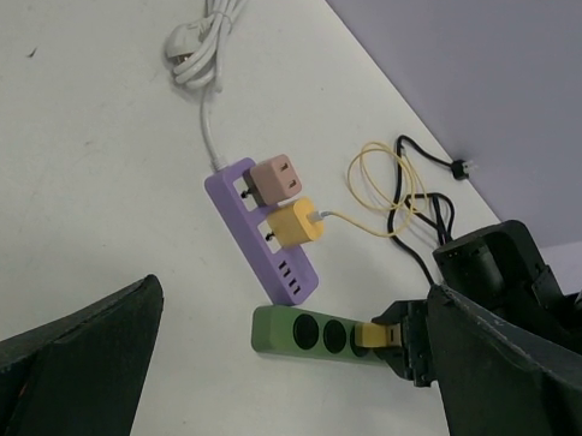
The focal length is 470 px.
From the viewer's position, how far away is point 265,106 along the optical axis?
1.844ft

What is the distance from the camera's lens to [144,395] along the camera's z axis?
0.385 m

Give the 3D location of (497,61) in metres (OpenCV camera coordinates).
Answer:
(0.310, -0.235, 0.700)

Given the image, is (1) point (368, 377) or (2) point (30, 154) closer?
(2) point (30, 154)

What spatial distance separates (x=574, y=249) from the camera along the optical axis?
3.237ft

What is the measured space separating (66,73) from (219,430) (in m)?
0.338

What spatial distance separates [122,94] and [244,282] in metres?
0.212

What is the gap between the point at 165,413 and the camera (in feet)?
1.292

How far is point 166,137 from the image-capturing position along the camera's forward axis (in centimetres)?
45.8

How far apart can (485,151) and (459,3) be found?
298mm

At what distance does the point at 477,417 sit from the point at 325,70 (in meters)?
0.614

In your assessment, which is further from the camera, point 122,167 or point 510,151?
point 510,151

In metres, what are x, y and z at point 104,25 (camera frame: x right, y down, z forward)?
(-0.169, -0.174, 0.439)

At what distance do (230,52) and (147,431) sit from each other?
0.400m

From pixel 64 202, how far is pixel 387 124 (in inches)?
20.32

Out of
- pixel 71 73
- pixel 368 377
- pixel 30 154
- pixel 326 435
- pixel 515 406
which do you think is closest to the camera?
pixel 515 406

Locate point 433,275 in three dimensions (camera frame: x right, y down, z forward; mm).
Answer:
(230, 93, 745)

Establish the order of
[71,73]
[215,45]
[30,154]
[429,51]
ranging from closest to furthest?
[30,154] < [71,73] < [215,45] < [429,51]

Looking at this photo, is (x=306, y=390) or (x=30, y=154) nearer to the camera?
(x=30, y=154)

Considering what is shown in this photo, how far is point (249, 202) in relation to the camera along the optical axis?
47.2cm

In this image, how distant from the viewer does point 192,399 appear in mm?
414

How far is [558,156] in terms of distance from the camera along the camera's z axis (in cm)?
81.1

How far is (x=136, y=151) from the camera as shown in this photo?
0.432 m
